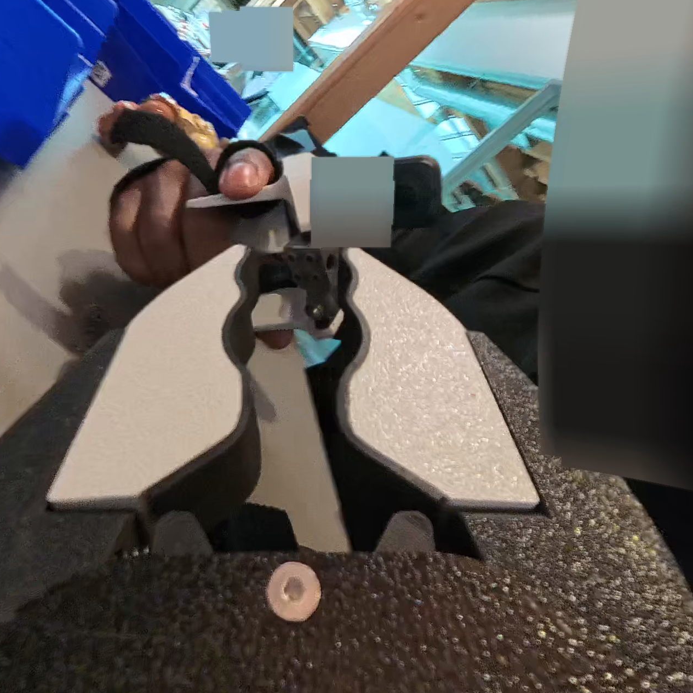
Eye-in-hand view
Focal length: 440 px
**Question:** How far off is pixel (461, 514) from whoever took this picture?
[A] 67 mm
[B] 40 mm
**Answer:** [A]

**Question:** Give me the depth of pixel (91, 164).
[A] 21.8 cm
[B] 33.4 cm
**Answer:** [B]

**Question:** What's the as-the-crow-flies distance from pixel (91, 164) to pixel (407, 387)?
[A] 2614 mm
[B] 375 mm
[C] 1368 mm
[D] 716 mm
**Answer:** [B]

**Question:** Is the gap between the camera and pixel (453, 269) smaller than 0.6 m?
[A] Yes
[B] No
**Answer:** [A]

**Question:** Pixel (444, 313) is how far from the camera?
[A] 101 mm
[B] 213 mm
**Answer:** [A]

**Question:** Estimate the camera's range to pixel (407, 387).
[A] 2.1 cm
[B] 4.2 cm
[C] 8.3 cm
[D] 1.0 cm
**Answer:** [C]

